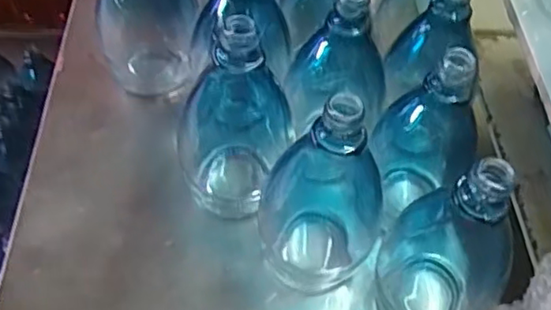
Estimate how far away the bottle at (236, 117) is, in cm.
39.4
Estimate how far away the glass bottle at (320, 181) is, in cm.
36.5
